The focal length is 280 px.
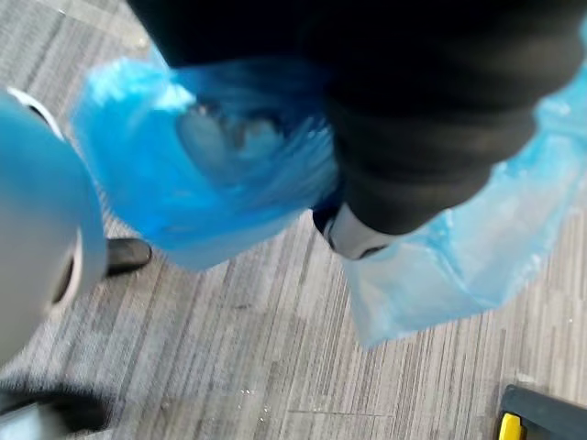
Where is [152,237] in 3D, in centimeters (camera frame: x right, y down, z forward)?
(-5.4, 0.4, 10.0)

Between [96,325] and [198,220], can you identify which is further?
[96,325]

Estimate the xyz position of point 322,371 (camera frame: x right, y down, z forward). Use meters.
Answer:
(0.051, 0.351, 0.675)

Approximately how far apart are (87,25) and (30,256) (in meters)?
0.588

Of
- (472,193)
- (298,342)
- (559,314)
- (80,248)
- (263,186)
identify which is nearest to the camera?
(472,193)

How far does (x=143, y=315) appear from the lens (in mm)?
518

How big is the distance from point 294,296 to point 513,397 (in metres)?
0.789

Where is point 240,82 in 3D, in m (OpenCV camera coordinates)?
(-0.014, -0.032, 0.062)

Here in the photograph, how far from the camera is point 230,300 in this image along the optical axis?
0.586m

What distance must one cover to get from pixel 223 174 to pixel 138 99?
2.7 cm

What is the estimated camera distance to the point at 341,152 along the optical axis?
72 mm

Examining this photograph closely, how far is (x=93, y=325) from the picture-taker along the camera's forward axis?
19.12 inches

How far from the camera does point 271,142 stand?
0.245 feet

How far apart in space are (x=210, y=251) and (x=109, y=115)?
0.197 ft

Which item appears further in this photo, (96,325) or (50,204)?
(96,325)

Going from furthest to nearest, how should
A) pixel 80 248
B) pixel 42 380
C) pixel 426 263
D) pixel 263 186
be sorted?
1. pixel 42 380
2. pixel 80 248
3. pixel 426 263
4. pixel 263 186

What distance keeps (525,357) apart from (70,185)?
1.432m

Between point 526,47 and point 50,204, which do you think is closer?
point 526,47

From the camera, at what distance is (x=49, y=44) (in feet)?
1.580

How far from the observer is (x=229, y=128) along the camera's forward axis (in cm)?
7.0

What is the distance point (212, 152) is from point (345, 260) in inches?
3.07

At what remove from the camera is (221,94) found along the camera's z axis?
0.211ft

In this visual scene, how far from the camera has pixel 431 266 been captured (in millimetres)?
152
